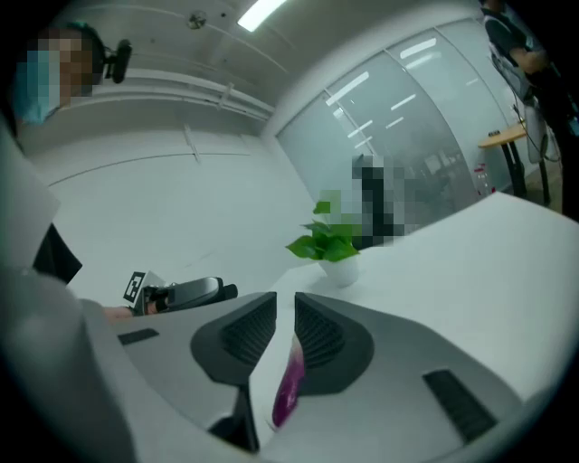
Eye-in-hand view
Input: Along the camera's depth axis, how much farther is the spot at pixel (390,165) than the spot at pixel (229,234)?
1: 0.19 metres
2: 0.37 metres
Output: 1
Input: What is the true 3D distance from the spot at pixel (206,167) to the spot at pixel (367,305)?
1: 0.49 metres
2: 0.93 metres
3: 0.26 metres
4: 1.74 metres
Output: 4
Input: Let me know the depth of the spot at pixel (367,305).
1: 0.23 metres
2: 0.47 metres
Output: 1
